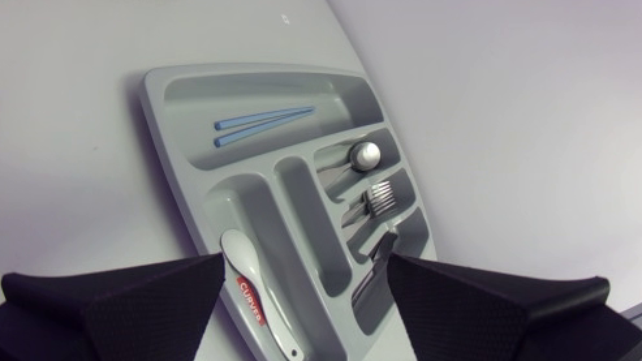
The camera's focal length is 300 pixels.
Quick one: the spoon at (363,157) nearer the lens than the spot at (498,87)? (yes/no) yes
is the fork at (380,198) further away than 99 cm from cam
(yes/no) no
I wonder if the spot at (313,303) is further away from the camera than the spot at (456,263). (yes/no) no
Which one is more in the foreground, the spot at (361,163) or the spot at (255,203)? spot at (255,203)
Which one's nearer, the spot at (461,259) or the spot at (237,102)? spot at (237,102)
